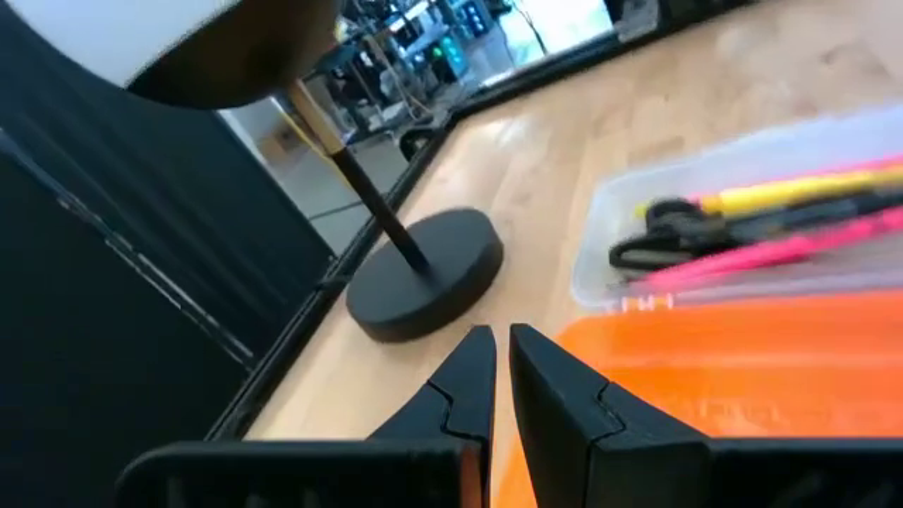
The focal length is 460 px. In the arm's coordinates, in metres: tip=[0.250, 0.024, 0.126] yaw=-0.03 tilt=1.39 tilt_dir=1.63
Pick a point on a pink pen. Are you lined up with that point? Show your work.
Pink pen: at (790, 247)
Going straight down, the gripper lands: below the picture
Gap right in the picture ≈ 0.132 m
Gap up in the picture ≈ 0.131 m
Picture right, in the arm's axes = (cos(yaw), sin(yaw)) = (cos(-0.03), sin(-0.03)) = (1.000, -0.030)
Picture up, in the arm's axes = (-sin(yaw), cos(yaw)) = (0.030, 1.000)
Move = gap right × picture right + gap up × picture up = 0.132 × (1.000, -0.030) + 0.131 × (0.030, 1.000) = (0.136, 0.127) m
Target = tip + move = (0.250, 0.024) + (0.136, 0.127) = (0.386, 0.151) m
Distance to move = √(0.136² + 0.127²) = 0.186 m
Lined up (within 0.02 m)? 0.186 ≥ 0.02, so no
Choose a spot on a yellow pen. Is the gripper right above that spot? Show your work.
Yellow pen: at (804, 189)
Going straight down, the gripper lands: below the picture
Gap right in the picture ≈ 0.163 m
Gap up in the picture ≈ 0.170 m
Picture right, in the arm's axes = (cos(yaw), sin(yaw)) = (cos(-0.03), sin(-0.03)) = (1.000, -0.030)
Picture up, in the arm's axes = (-sin(yaw), cos(yaw)) = (0.030, 1.000)
Move = gap right × picture right + gap up × picture up = 0.163 × (1.000, -0.030) + 0.170 × (0.030, 1.000) = (0.168, 0.165) m
Target = tip + move = (0.250, 0.024) + (0.168, 0.165) = (0.418, 0.189) m
Distance to move = √(0.168² + 0.165²) = 0.235 m
Lined up (within 0.02 m)? 0.235 ≥ 0.02, so no
